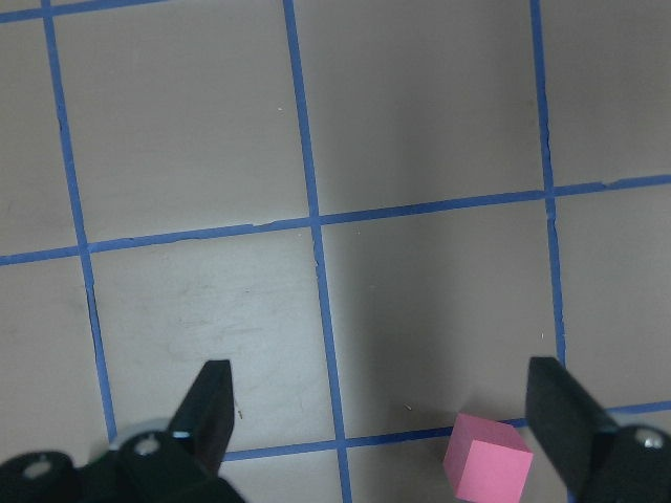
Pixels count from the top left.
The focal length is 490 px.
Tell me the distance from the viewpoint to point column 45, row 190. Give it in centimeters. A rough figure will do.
49 cm
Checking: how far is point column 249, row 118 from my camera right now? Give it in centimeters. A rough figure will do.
49 cm
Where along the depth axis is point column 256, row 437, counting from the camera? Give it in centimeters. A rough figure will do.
51 cm
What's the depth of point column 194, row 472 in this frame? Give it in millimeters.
88 mm
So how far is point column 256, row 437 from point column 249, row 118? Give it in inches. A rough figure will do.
13 in
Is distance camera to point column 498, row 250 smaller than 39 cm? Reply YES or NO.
NO
